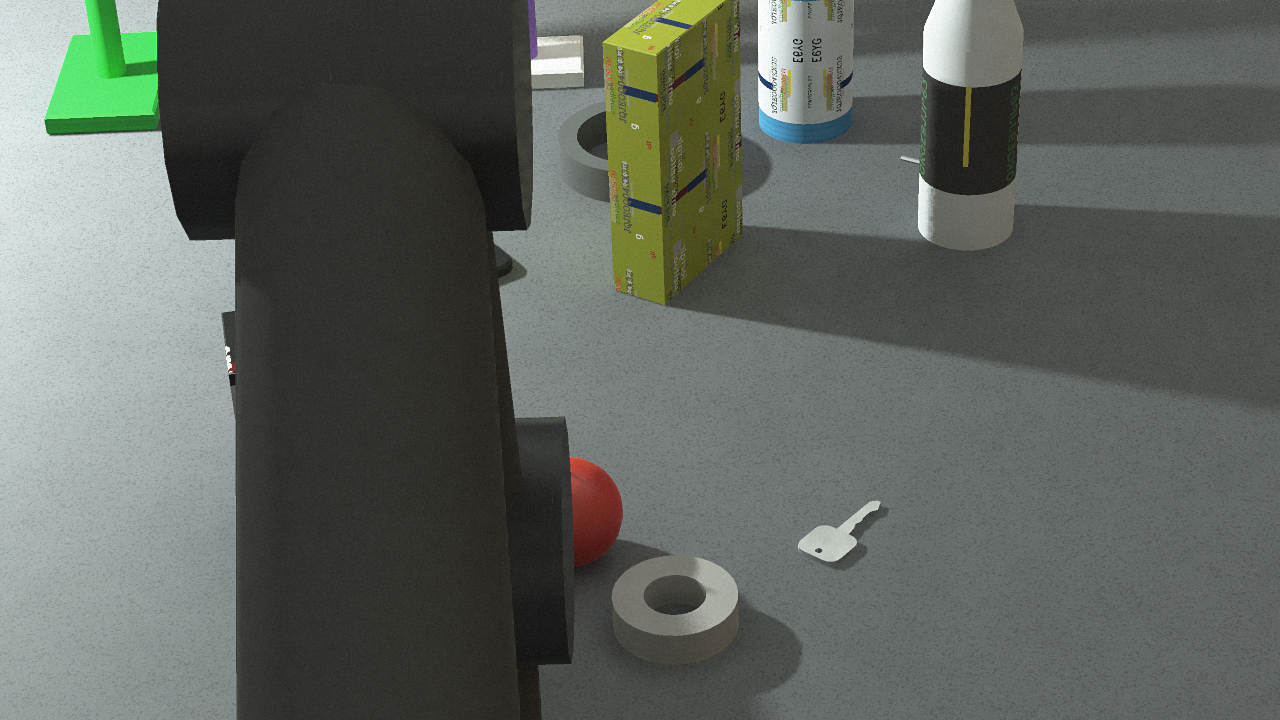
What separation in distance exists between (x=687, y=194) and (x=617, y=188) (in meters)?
0.04

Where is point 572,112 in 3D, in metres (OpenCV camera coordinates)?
(-0.046, -0.170, 1.790)

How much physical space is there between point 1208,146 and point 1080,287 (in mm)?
200

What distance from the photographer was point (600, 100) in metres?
1.80

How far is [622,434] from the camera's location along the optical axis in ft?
4.83

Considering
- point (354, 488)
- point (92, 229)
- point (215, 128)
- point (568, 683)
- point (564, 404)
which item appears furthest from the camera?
point (92, 229)

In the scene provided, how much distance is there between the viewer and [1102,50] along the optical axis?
183.9cm

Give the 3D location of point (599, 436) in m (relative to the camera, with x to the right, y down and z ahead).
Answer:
(-0.023, 0.043, 1.473)

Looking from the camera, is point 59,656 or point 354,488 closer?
point 354,488

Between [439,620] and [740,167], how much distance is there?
3.097ft

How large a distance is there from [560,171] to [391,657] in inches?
41.31

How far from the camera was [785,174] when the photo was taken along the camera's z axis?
1.71 m

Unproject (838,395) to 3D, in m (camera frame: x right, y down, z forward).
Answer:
(0.114, 0.020, 1.498)

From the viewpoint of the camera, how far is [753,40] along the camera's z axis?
1870 mm

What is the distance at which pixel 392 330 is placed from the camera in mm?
750

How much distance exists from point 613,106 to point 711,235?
12.7 centimetres

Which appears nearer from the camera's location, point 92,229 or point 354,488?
point 354,488

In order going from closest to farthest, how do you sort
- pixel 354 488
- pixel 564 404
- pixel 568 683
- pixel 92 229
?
pixel 354 488 < pixel 568 683 < pixel 564 404 < pixel 92 229

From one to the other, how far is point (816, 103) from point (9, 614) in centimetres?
65.3

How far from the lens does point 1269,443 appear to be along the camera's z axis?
4.743ft

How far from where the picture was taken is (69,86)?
5.953 feet

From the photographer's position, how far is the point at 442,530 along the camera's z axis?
0.72 metres

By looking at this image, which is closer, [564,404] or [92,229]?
[564,404]
